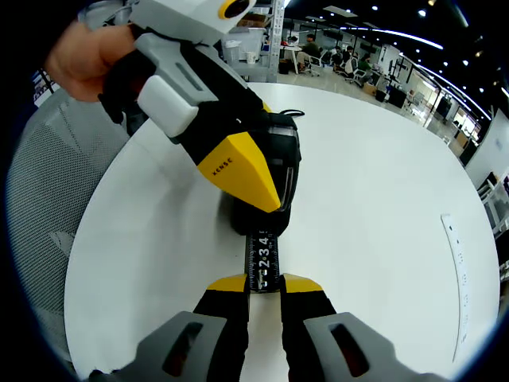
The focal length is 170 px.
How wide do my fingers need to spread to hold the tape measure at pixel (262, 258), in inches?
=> 1 inch
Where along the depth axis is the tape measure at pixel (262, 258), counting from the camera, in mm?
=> 117 millimeters
